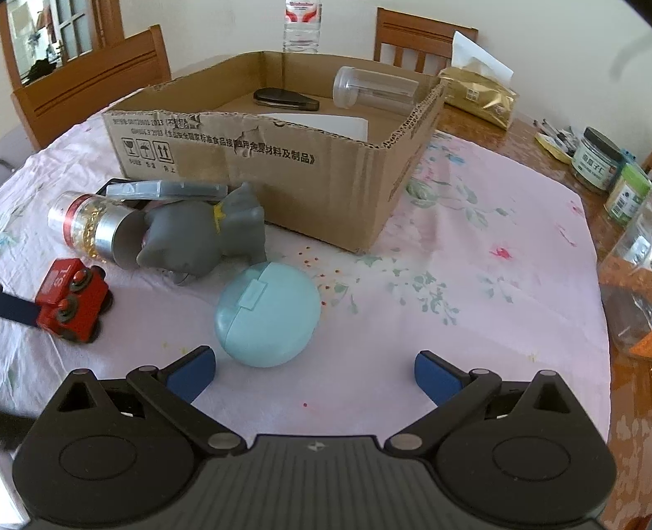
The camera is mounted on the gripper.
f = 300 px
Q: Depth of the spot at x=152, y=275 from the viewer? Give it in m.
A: 0.176
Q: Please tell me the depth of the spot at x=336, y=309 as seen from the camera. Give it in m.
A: 0.168
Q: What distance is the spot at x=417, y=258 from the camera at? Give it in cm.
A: 19.4
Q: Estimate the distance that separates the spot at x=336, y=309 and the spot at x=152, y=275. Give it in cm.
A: 11.9
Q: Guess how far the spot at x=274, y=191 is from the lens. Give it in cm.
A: 17.9
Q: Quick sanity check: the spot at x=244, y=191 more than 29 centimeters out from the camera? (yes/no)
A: no
